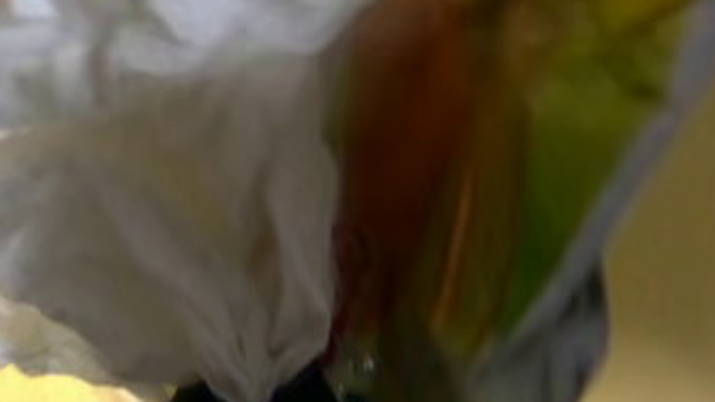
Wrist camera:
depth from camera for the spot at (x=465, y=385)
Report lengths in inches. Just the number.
4.0

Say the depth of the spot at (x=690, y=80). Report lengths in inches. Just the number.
3.9

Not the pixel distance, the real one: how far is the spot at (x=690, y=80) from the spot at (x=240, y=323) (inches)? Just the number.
2.7

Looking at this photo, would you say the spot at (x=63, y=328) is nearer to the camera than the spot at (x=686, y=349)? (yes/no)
Yes.

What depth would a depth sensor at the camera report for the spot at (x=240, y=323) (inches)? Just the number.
3.3

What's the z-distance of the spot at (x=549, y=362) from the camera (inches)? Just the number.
4.2

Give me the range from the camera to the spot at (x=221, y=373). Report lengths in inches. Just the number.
3.1

